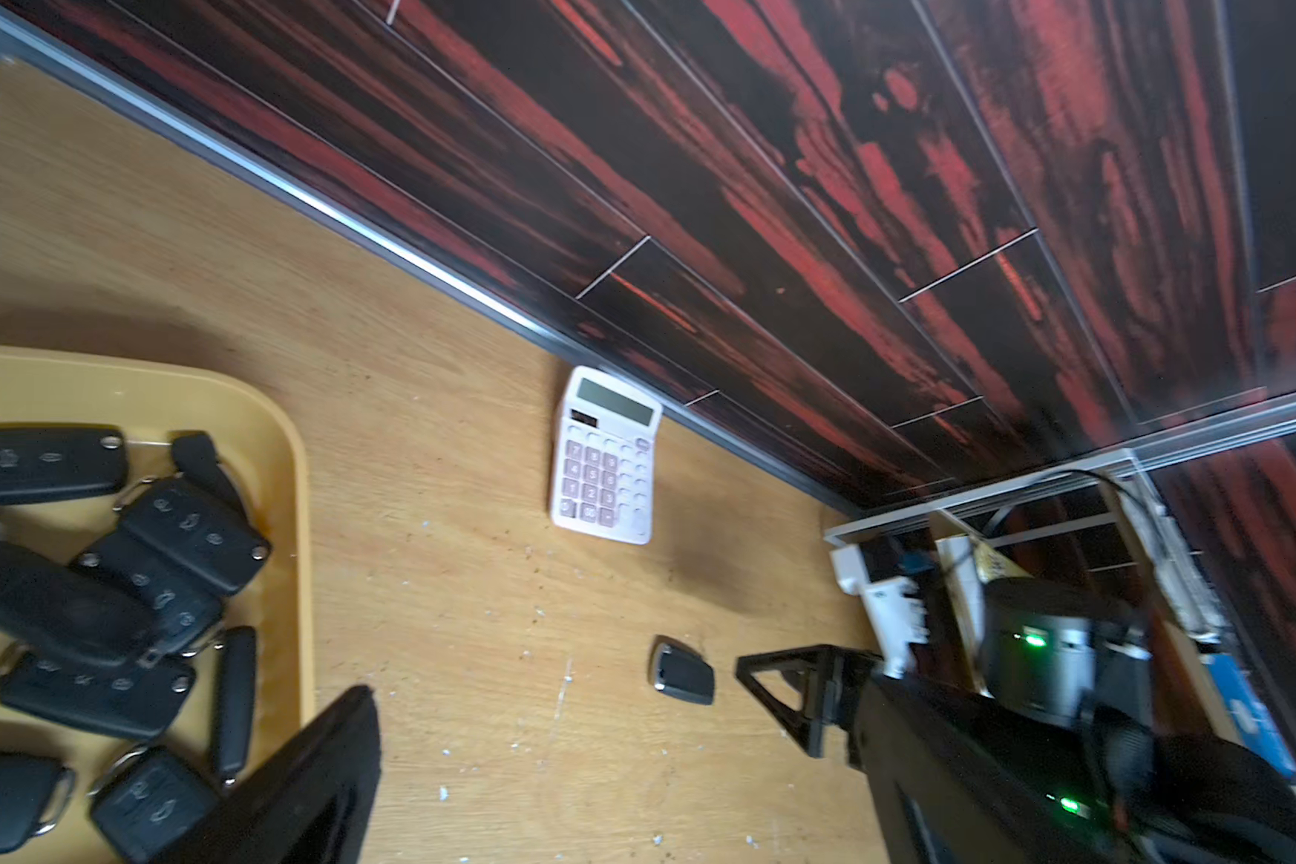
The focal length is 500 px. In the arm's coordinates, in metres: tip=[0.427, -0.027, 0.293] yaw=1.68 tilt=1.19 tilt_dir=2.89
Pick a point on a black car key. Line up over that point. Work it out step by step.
Black car key: pixel (73, 460)
Going straight down, the gripper lands at: (269, 751)
Error right in the image ~ -0.130 m
Error up in the image ~ 0.116 m
Image right, in the arm's axes = (cos(yaw), sin(yaw)) = (cos(1.68), sin(1.68)) = (-0.109, 0.994)
Image up, in the arm's axes = (-sin(yaw), cos(yaw)) = (-0.994, -0.109)
Move = error right * image right + error up * image up = -0.130 * (-0.109, 0.994) + 0.116 * (-0.994, -0.109) = (-0.101, -0.142) m
Goal = tip + move = (0.427, -0.027) + (-0.101, -0.142) = (0.326, -0.169) m
Distance to move = sqrt((-0.101)**2 + (-0.142)**2) = 0.174 m
Lined up already (within 0.02 m)? 0.174 >= 0.02, so no
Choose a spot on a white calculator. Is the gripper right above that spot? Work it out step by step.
White calculator: pixel (608, 416)
Going straight down, the gripper lands at: (269, 751)
Error right in the image ~ 0.206 m
Error up in the image ~ 0.276 m
Image right, in the arm's axes = (cos(yaw), sin(yaw)) = (cos(1.68), sin(1.68)) = (-0.109, 0.994)
Image up, in the arm's axes = (-sin(yaw), cos(yaw)) = (-0.994, -0.109)
Move = error right * image right + error up * image up = 0.206 * (-0.109, 0.994) + 0.276 * (-0.994, -0.109) = (-0.297, 0.175) m
Goal = tip + move = (0.427, -0.027) + (-0.297, 0.175) = (0.130, 0.148) m
Distance to move = sqrt((-0.297)**2 + 0.175**2) = 0.345 m
Lined up (within 0.02 m)? 0.345 >= 0.02, so no
